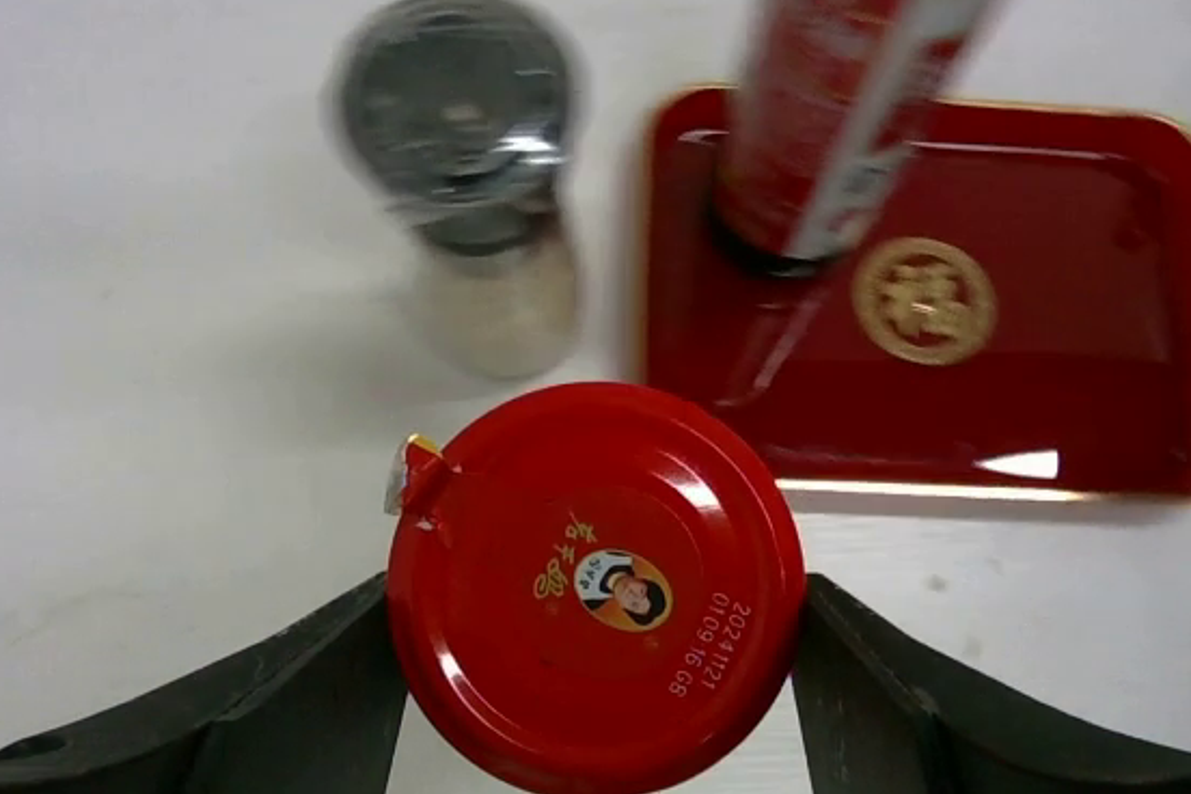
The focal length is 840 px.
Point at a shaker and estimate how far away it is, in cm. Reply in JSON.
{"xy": [454, 78], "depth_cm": 20.8}
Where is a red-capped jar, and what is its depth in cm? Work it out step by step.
Location: (596, 579)
Edges: (389, 592), (803, 592)
Size in pixels = 803 - 389 = 414 px
Actual size ~ 6.5 cm
Depth = focal length * actual size / size in pixels = 840 * 6.5 / 414 = 13.2 cm
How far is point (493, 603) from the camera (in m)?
0.129
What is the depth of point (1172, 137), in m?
0.348
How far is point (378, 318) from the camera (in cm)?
33.3
